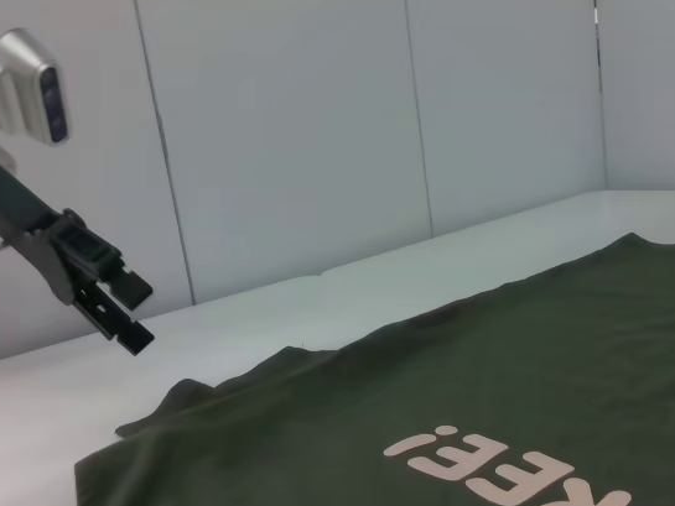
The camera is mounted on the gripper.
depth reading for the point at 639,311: 25 in
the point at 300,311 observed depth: 32 in
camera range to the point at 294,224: 39 in
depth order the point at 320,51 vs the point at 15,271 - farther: The point at 320,51
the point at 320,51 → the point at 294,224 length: 9 in
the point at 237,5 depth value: 37 in
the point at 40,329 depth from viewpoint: 33 in
